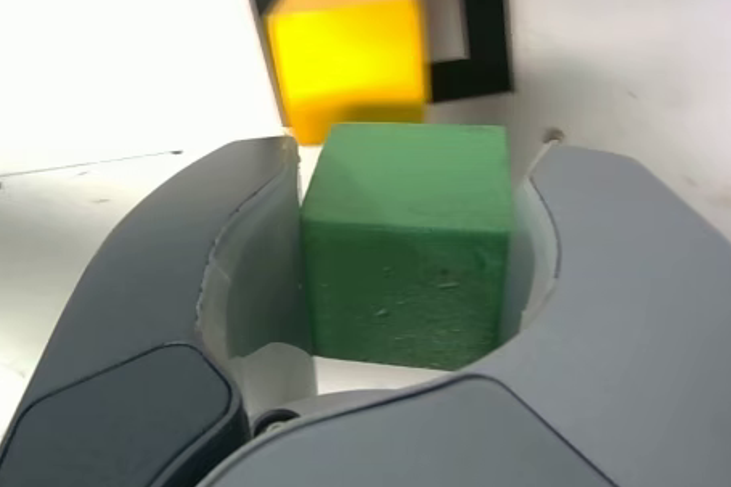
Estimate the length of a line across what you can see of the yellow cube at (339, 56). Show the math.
True size ≈ 4.0 cm
Endpoints: (275, 67), (422, 42)
Apparent size = √((422 − 275)² + (67 − 42)²) = 149 px
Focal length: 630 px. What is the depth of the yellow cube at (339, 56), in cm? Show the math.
Distance from the camera = focal length × true size ÷ apparent size = 630 × 4.0 ÷ 149 = 16.9 cm
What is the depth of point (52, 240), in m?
0.331
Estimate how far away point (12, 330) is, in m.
0.374
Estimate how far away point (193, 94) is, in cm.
27.3
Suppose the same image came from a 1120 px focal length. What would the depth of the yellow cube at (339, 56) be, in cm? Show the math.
Distance from the camera = focal length × true size ÷ apparent size = 1120 × 4.0 ÷ 149 = 30.1 cm
